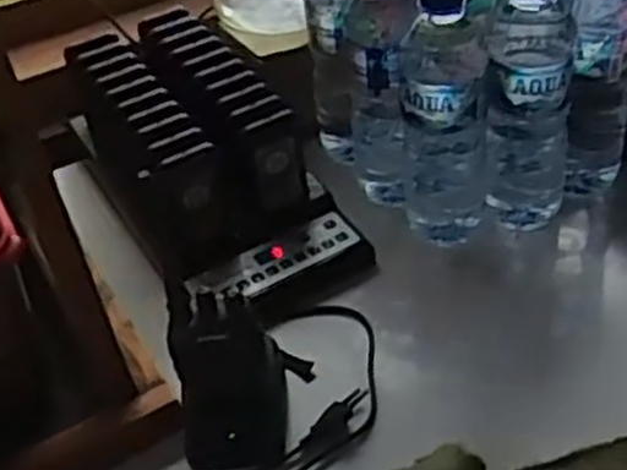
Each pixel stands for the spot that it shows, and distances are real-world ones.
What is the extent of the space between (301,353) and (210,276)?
0.304 ft

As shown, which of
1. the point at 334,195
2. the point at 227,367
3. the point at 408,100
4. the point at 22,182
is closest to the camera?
the point at 22,182

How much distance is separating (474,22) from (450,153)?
105mm

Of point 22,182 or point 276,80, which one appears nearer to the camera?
point 22,182

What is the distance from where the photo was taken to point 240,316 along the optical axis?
57.5 cm

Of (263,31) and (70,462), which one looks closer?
(70,462)

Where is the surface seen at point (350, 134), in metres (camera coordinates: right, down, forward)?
(0.034, -0.091, 0.847)

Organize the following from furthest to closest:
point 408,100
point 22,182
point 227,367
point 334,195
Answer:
point 334,195
point 408,100
point 227,367
point 22,182

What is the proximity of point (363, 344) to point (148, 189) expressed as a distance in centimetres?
19.7

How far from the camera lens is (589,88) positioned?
2.353 ft

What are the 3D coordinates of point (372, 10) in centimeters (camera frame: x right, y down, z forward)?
(4.7, -17.7, 74.3)

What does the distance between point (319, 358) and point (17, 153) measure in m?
0.28

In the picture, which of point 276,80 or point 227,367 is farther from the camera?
point 276,80

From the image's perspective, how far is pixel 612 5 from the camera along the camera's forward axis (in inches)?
29.17

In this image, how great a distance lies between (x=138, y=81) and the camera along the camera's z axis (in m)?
0.77

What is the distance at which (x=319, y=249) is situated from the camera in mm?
749

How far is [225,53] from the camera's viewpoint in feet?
2.61

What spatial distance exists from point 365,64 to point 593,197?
0.24 m

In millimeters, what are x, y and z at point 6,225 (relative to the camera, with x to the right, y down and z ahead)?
(-177, -5, 560)

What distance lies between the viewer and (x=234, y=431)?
0.62 m

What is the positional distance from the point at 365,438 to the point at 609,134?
336mm

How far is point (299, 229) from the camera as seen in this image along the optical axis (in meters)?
0.76

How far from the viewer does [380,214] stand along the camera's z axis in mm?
781
